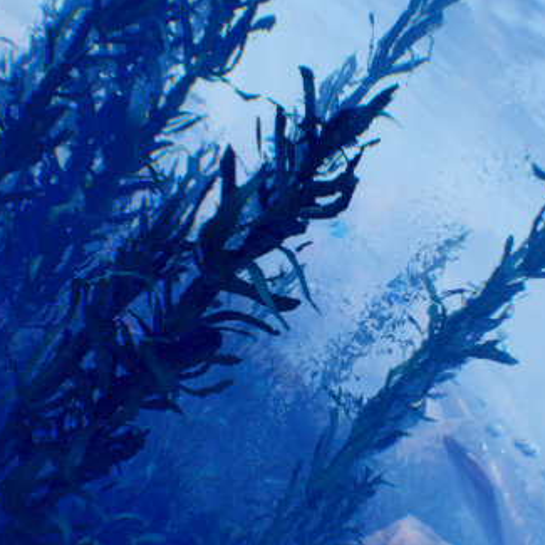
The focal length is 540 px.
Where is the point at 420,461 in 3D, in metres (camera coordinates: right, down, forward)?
(4.18, 5.31, 14.24)

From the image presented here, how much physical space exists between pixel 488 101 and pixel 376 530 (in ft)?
75.9

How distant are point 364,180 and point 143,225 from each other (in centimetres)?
3416

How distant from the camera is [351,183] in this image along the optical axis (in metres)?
3.39

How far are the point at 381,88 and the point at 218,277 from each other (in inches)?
1734

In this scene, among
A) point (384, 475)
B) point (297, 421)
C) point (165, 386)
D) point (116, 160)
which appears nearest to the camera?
point (165, 386)

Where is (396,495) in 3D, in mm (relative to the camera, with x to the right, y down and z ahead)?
(2976, 5286, 12070)

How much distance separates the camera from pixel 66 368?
165 inches

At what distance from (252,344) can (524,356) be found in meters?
29.7

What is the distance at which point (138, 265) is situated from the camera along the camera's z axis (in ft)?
14.5

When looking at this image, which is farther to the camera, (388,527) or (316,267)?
(316,267)

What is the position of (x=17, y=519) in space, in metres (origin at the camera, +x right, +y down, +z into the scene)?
(-2.02, 2.02, 4.61)

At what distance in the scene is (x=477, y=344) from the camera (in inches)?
227

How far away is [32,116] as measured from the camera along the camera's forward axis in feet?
15.4

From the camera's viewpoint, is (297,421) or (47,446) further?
(297,421)

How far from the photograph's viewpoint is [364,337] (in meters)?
10.2

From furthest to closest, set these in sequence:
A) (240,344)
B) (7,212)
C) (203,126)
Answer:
(203,126), (240,344), (7,212)

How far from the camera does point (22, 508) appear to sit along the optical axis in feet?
15.2

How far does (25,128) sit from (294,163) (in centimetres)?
237

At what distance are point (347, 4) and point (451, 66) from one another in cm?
830

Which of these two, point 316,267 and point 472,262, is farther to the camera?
point 472,262

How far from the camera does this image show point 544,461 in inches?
876

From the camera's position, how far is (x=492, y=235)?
3220cm
